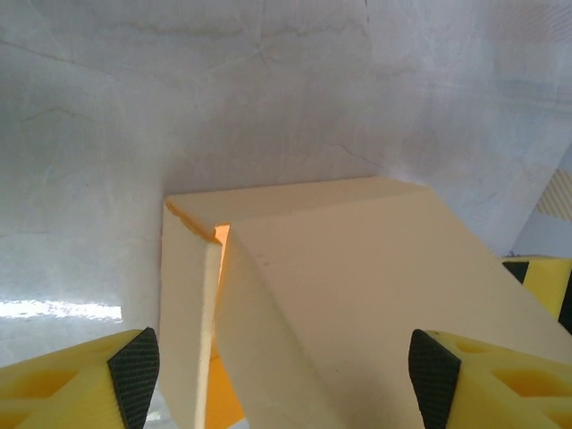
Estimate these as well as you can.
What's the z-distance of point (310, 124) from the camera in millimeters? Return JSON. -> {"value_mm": 179}
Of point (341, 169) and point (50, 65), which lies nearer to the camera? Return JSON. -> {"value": "point (50, 65)"}
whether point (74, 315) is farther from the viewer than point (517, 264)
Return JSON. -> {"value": false}
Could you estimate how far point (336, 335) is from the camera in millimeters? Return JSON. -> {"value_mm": 103}
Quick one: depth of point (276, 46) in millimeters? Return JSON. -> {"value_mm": 148}
